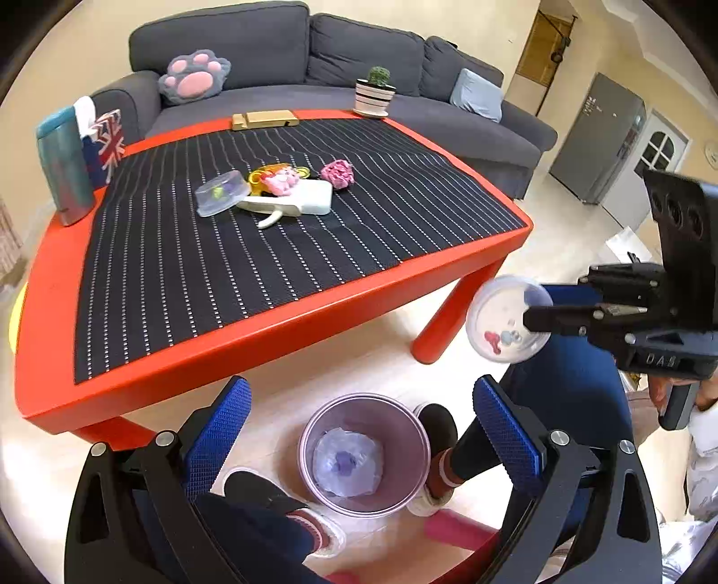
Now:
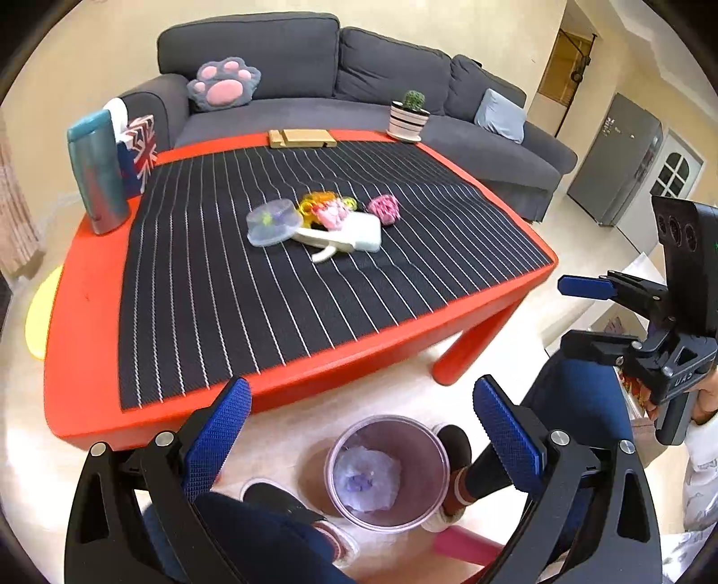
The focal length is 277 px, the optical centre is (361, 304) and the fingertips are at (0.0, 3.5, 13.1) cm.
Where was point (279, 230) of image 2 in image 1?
[227, 200]
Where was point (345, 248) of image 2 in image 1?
[291, 211]
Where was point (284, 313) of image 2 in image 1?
[226, 279]
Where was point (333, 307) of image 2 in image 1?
[276, 268]
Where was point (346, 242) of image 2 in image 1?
[291, 204]
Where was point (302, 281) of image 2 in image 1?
[247, 247]
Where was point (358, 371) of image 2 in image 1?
[303, 333]
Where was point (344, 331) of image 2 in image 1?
[285, 291]
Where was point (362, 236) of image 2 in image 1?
[311, 199]
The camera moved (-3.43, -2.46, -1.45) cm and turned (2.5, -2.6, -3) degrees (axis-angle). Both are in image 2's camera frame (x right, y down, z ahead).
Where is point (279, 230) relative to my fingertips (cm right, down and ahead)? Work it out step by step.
Same point in image 1: (227, 200)
Lens distortion: too large to triangulate
Depth by eye: about 24.9 cm
Right of the camera: about -7.8 cm
Down from the camera: about -7.0 cm
Offset = (right, down, depth) - fingertips = (-7.8, -7.0, 24.9) - (0.0, 3.5, 13.1) = (-7.8, -10.5, 11.8) cm
Between the fingers? no
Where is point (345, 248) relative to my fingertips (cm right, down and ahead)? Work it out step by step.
Same point in image 1: (291, 211)
Lens distortion: too large to triangulate
Depth by eye: about 26.8 cm
Right of the camera = (x - centre x) * depth / focal length = (345 - 361) * 26.8 / 277 = -1.5 cm
Down from the camera = (y - centre y) * depth / focal length = (248 - 304) * 26.8 / 277 = -5.4 cm
Offset = (right, down, depth) - fingertips = (-1.5, -5.4, 26.8) - (0.0, 3.5, 13.1) = (-1.5, -8.9, 13.7) cm
Between the fingers? no
